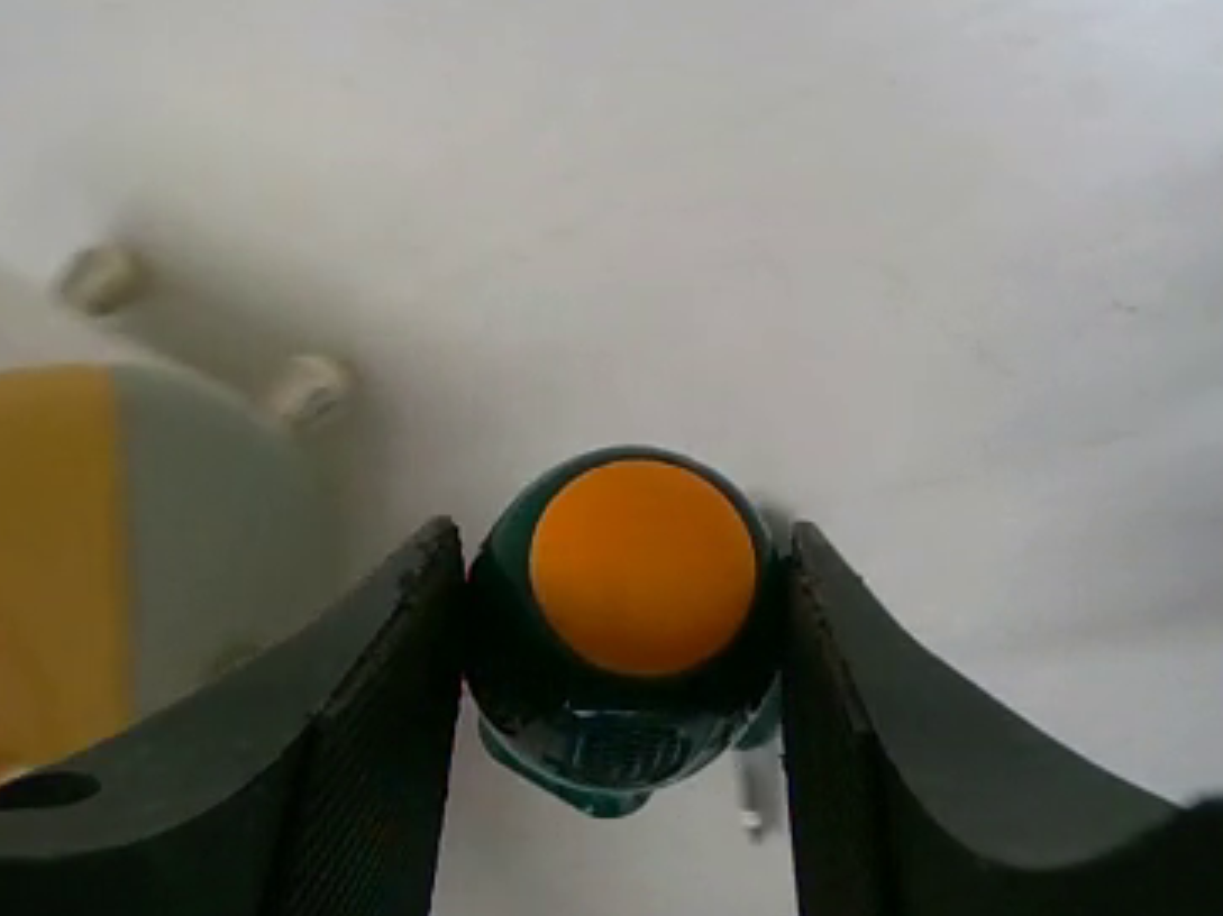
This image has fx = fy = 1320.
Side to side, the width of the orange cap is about 0.9 inches.
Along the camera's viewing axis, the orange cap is 5.0 inches out.
